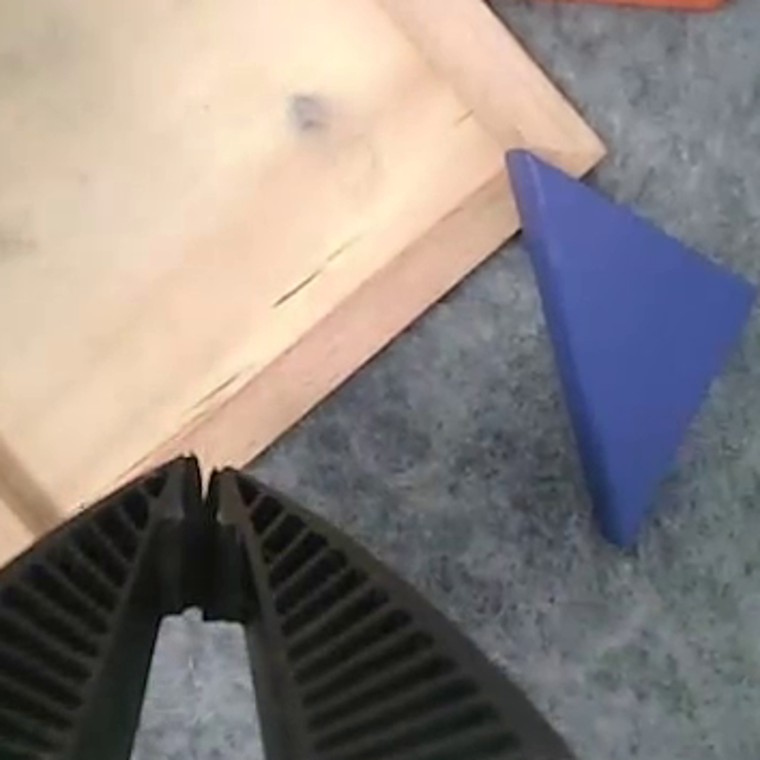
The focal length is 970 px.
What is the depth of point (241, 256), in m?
0.168
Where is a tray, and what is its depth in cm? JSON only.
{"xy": [432, 7], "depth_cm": 17.0}
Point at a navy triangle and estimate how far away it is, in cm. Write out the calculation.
Location: (621, 340)
Opposite edges: (555, 354), (750, 303)
Apparent size = sqrt((750 - 555)^2 + (354 - 303)^2) = 202 px
Actual size ≈ 3.3 cm
Depth = focal length * actual size / apparent size = 970 * 3.3 / 202 = 15.8 cm
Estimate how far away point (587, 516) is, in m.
0.169
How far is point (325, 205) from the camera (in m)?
0.167
